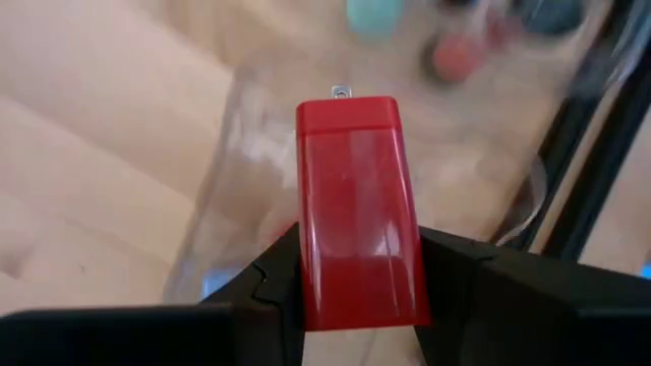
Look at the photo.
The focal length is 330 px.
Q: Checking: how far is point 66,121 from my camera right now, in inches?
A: about 8.6 inches
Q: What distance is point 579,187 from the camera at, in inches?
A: about 12.3 inches
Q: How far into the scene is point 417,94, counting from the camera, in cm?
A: about 28.5 centimeters
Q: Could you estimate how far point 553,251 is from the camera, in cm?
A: about 30.6 centimeters
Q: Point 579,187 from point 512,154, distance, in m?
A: about 0.074 meters
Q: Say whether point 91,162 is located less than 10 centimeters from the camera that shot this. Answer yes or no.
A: no
